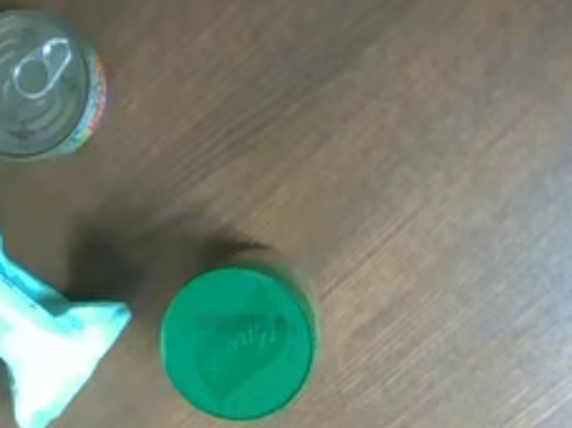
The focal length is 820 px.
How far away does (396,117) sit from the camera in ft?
1.386

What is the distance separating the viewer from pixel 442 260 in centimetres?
42.6

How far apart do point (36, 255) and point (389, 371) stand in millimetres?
196

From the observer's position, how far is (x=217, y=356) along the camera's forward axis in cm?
35.0

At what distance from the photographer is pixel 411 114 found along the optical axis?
0.422 m

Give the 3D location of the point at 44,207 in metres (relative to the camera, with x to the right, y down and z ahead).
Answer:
(-0.133, -0.003, 0.435)

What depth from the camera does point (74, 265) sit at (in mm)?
436

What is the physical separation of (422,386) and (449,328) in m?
0.033

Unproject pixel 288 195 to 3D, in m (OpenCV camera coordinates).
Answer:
(0.000, -0.010, 0.428)

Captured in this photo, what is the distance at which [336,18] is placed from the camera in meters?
0.420

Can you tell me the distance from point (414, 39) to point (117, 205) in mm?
176

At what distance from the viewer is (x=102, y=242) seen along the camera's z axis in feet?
1.424

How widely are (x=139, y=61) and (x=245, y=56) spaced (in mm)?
56

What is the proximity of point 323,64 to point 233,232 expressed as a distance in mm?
99

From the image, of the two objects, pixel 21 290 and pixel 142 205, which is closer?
pixel 21 290

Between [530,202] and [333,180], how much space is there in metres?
0.096

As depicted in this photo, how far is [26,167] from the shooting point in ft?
1.423

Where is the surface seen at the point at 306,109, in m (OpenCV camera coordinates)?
(0.009, -0.054, 0.424)

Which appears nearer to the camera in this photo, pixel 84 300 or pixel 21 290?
pixel 21 290

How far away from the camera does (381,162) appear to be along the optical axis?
1.392 feet
